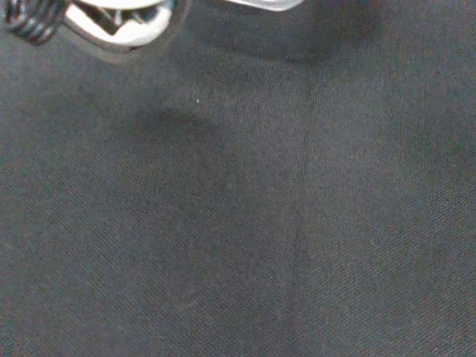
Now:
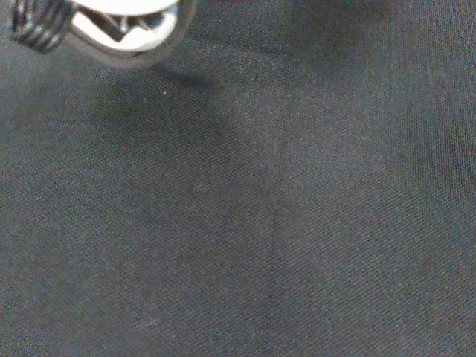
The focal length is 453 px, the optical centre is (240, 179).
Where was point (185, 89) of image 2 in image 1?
[216, 97]
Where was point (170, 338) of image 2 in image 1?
[206, 319]
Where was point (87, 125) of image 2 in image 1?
[130, 130]
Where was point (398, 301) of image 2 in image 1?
[410, 290]
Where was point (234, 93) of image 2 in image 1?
[260, 100]
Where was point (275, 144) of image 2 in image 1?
[298, 147]
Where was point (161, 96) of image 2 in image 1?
[195, 104]
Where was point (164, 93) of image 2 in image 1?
[197, 101]
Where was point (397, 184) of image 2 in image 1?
[410, 184]
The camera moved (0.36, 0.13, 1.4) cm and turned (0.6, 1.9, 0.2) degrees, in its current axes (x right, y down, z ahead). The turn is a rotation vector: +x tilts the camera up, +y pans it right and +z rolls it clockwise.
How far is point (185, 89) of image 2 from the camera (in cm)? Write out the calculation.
Same point in image 1: (216, 97)
Lens distortion: small
With the camera's turn undone = (216, 97) rotated by (-0.6, -1.9, -0.2) degrees = (201, 102)
Parallax in x = 201 - 185 = 16 px
Pixels from centre = 201 - 240 = -39 px
Depth = (focal length * move right - pixels from centre * move ahead) / parallax = (453 * 0.36 - (-39) * 1.4) / 16 = (163.08 - (-54.6)) / 16 = 217.68 / 16 = 13.6 cm
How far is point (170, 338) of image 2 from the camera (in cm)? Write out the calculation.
Same point in image 1: (206, 319)
Lens distortion: small
With the camera's turn undone = (206, 319) rotated by (-0.6, -1.9, -0.2) degrees = (191, 325)
Parallax in x = 191 - 170 = 21 px
Pixels from centre = 191 - 240 = -49 px
Depth = (focal length * move right - pixels from centre * move ahead) / parallax = (453 * 0.36 - (-49) * 1.4) / 21 = (163.08 - (-68.6)) / 21 = 231.68 / 21 = 11.0 cm
